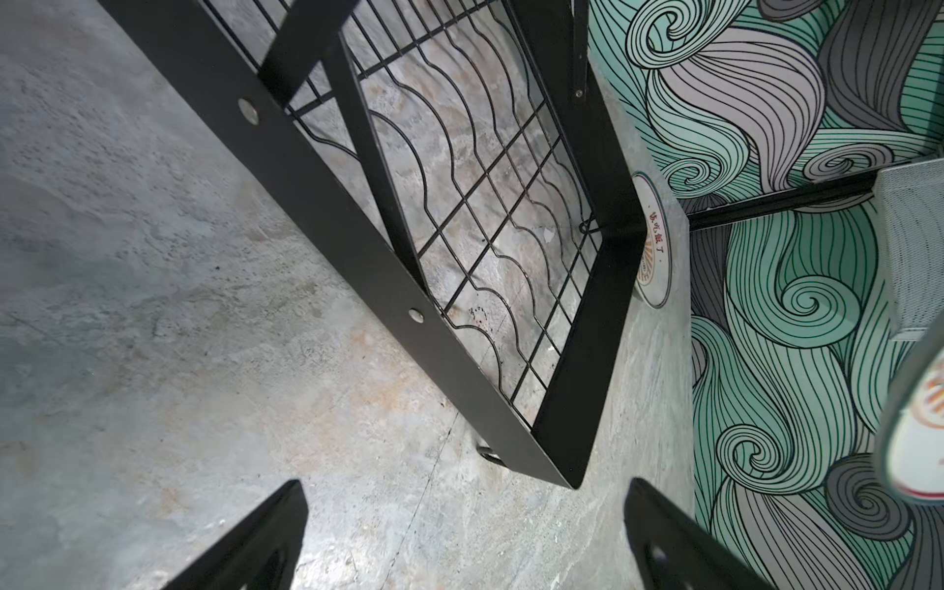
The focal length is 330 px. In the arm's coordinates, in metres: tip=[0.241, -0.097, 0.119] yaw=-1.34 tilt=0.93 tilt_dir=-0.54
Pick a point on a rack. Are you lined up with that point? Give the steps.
Rack: at (414, 119)
Spot straight below the gripper: (316, 430)
Offset right in the image ≈ 0.050 m
Offset up in the image ≈ 0.188 m
Image right, in the arm's axes = (cos(yaw), sin(yaw)) = (cos(-1.34), sin(-1.34)) = (0.229, -0.973)
Image up, in the arm's axes = (-sin(yaw), cos(yaw)) = (0.973, 0.229)
Move = offset right × image right + offset up × image up = 0.050 × (0.229, -0.973) + 0.188 × (0.973, 0.229) = (0.194, -0.006) m
Target = tip + move = (0.241, -0.097) + (0.194, -0.006) = (0.435, -0.103) m
Length of the move = √(0.194² + (-0.006)²) = 0.194 m
Lined up (within 0.02 m)? 0.194 ≥ 0.02, so no
